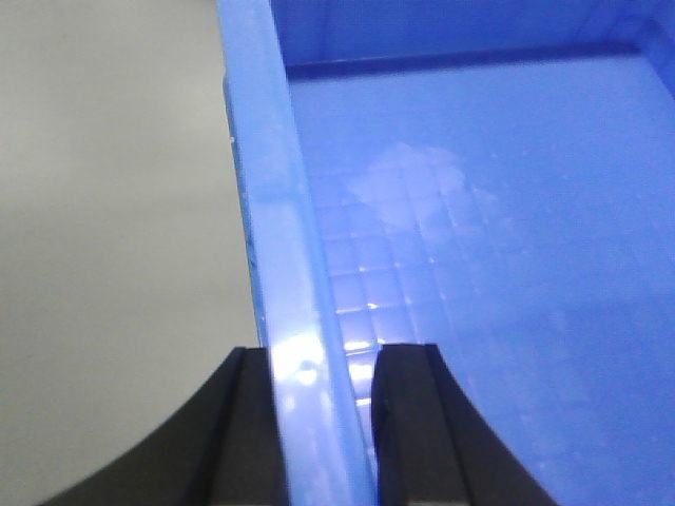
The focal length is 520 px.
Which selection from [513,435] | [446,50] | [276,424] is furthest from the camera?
[446,50]

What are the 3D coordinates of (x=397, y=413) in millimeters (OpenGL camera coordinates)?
(12, -31, -86)

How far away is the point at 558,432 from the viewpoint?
0.247m

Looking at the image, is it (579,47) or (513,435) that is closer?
(513,435)

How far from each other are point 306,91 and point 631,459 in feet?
0.923

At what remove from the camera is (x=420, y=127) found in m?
0.336

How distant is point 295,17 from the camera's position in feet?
1.090

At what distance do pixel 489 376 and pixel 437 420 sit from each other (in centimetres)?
19.7

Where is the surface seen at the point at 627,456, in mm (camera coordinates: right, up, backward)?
(152, -115, -262)

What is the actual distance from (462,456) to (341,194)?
24.3cm

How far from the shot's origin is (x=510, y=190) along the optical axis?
1.027 feet

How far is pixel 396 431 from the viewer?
83 millimetres

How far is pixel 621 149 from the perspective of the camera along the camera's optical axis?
34.9 centimetres

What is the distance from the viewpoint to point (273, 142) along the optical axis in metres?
0.142

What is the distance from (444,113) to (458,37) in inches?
2.22

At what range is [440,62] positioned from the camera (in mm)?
358

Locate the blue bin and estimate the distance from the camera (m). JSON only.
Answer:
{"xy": [442, 211], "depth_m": 0.305}

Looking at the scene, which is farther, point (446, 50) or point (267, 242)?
point (446, 50)
